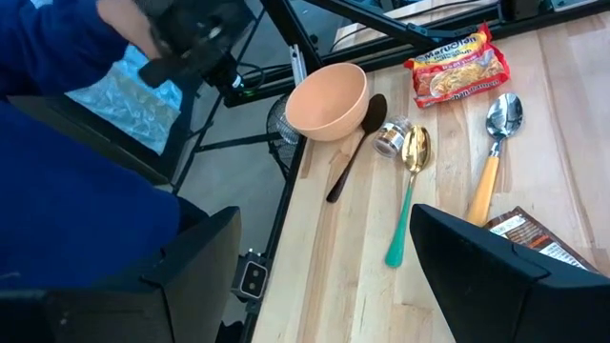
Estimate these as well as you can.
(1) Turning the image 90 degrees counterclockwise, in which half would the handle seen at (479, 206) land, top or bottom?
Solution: top
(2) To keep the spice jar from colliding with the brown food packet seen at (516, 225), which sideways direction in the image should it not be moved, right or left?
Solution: right
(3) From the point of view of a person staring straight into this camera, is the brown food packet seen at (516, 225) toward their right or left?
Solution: left
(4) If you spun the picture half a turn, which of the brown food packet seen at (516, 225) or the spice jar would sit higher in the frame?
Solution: the brown food packet
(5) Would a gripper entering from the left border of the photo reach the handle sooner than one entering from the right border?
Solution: no
